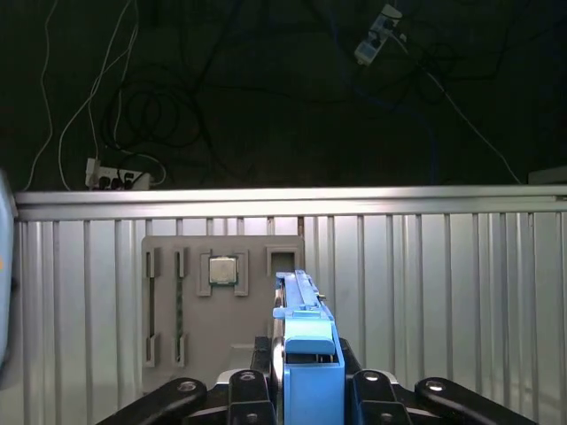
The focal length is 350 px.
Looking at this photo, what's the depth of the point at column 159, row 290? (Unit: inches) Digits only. 17.6
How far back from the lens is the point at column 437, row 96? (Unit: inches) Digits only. 52.0
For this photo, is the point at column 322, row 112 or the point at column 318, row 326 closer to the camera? point at column 318, row 326
